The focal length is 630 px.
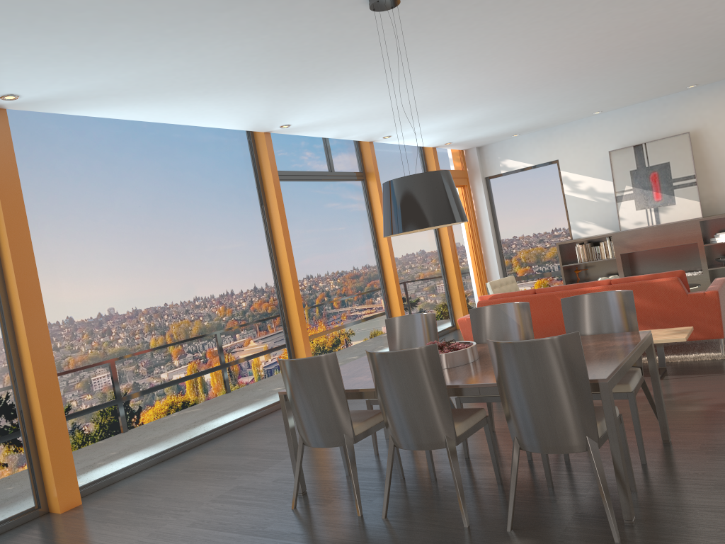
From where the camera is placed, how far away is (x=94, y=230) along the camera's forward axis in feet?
18.3

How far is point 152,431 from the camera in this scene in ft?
18.9

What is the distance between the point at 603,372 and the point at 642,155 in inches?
315

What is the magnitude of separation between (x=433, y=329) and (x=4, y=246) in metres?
3.37

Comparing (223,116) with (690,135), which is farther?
(690,135)

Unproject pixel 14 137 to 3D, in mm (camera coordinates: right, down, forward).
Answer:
(-2833, -1048, 5112)

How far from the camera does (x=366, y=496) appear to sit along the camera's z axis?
3995 millimetres

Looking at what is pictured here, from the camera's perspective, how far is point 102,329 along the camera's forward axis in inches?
216

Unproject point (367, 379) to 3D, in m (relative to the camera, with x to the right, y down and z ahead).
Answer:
(0.03, 0.73, 4.09)

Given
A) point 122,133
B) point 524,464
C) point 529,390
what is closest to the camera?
point 529,390

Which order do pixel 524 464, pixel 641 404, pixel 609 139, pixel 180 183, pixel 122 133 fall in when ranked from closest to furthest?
pixel 524 464 → pixel 641 404 → pixel 122 133 → pixel 180 183 → pixel 609 139

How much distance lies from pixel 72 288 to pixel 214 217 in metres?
1.80

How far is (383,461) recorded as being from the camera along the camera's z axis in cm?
460

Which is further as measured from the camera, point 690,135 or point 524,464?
point 690,135

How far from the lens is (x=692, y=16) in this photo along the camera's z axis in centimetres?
586

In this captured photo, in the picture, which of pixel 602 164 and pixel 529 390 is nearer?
pixel 529 390

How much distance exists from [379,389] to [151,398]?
121 inches

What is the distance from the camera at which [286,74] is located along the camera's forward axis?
5336 mm

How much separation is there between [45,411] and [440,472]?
3024 mm

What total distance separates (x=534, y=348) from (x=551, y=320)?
3689 millimetres

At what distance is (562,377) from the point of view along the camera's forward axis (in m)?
2.95

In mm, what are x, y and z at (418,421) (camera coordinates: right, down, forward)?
(308, 850, 3438)

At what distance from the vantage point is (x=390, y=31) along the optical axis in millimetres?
4767
